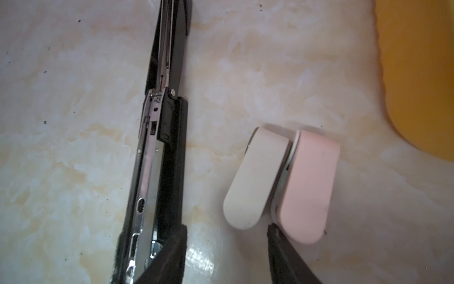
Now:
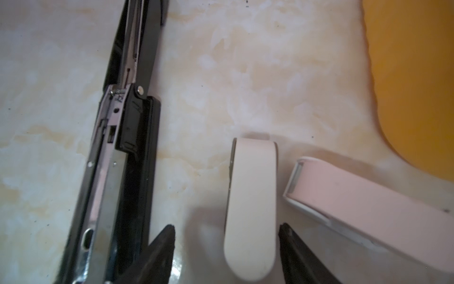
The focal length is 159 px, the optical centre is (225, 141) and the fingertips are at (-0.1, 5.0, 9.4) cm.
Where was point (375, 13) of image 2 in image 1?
[384, 6]
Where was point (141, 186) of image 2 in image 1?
[175, 170]
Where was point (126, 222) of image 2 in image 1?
[164, 198]
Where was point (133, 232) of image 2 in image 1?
[171, 205]
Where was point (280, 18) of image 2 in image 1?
[292, 18]
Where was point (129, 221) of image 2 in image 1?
[166, 198]
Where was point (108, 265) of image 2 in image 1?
[154, 227]
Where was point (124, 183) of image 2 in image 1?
[162, 167]
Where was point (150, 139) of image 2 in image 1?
[181, 132]
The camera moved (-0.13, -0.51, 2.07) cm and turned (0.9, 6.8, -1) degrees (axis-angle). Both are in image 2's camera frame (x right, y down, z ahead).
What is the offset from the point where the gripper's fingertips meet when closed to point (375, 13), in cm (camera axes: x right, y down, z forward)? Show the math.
Match in image 1: (384, 6)
Lens distortion: small
Without the rotation = (384, 6) rotated by (-0.9, -6.8, 1) degrees = (351, 26)
Shift in x = 351 - 375 = -24 px
Pixels from centre = 351 - 225 = 126 px
Depth = (focal length · move right - pixels from centre · move ahead) / shift = (159 · (-0.13) - 126 · 2.07) / (-24) = (-20.67 - 260.82) / (-24) = -281.49 / (-24) = 11.7 cm
Right of the camera ≈ 11.0 cm
Down from the camera ≈ -8.8 cm
Offset = (right, down, depth) - fingertips = (11.0, -8.8, 11.7) - (-0.1, 5.0, 9.4) = (11.1, -13.8, 2.3) cm
Between the fingers? no
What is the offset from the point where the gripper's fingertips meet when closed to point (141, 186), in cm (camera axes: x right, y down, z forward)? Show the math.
Match in image 1: (175, 170)
Lens distortion: small
Without the rotation = (175, 170) rotated by (-0.9, -6.8, 1) degrees = (153, 173)
Shift in y = 173 - 186 = -13 px
Pixels from centre = 173 - 141 = 32 px
Depth = (focal length · move down - pixels from centre · move ahead) / shift = (159 · (-0.51) - 32 · 2.07) / (-13) = (-81.09 - 66.24) / (-13) = -147.33 / (-13) = 11.3 cm
Right of the camera ≈ -5.9 cm
Down from the camera ≈ 3.0 cm
Offset = (right, down, depth) - fingertips = (-5.9, 3.0, 11.3) - (-0.1, 5.0, 9.4) = (-5.8, -2.0, 1.9) cm
Between the fingers? no
